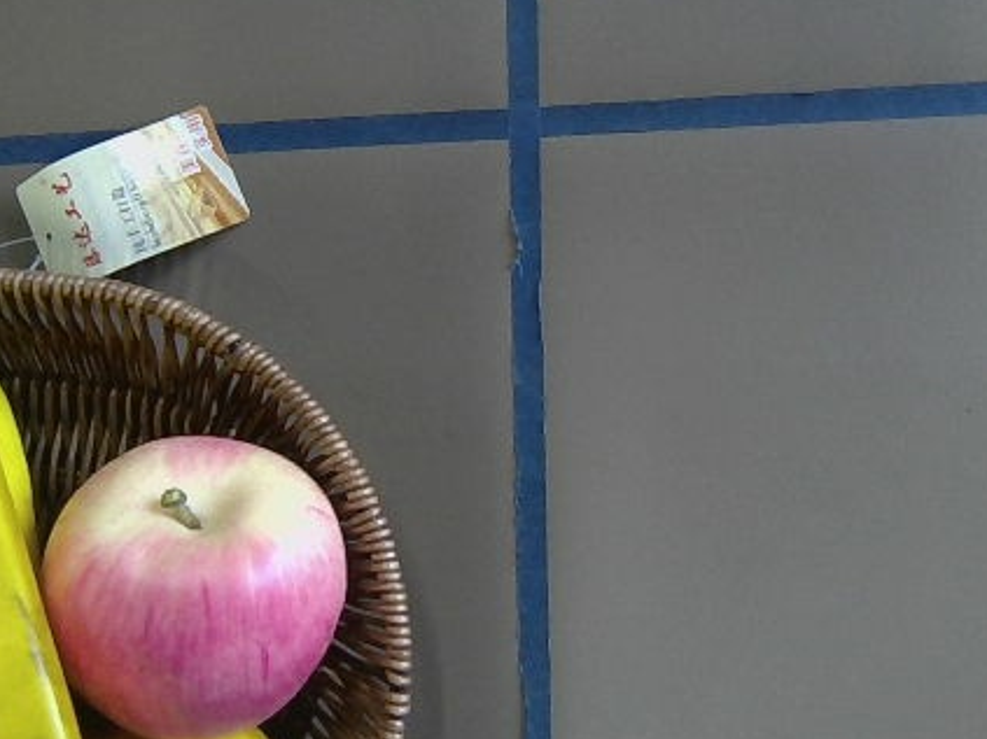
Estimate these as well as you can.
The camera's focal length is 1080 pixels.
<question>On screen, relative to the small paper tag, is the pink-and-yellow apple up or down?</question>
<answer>down</answer>
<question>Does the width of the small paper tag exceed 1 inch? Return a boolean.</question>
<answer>true</answer>
